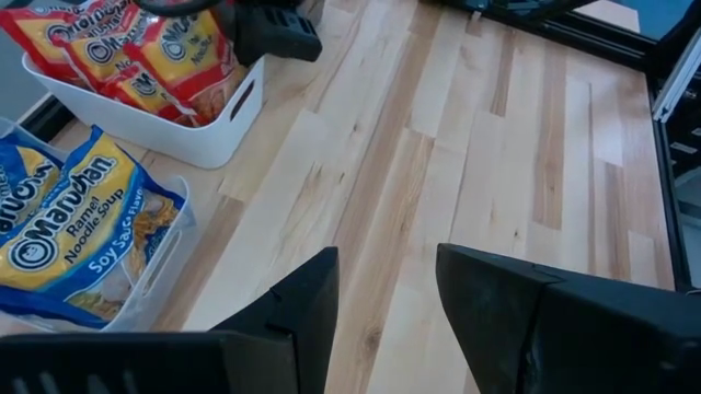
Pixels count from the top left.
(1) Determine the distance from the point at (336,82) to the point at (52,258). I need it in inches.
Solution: 14.7
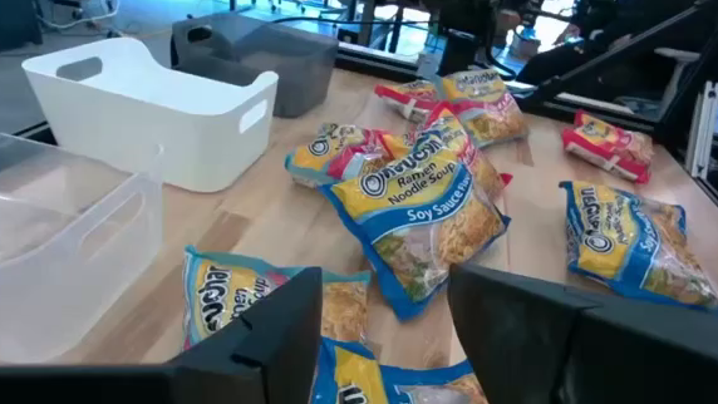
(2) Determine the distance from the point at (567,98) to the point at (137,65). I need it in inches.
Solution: 27.3
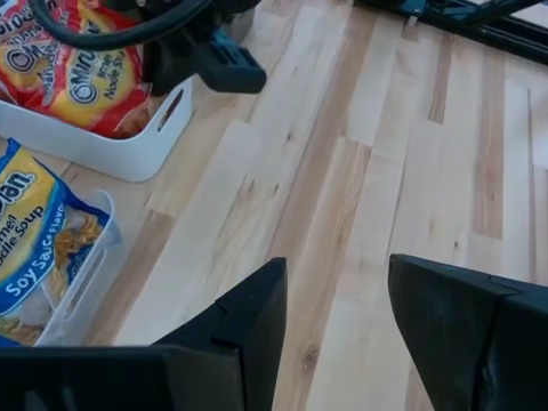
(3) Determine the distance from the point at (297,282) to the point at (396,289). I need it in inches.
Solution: 10.9
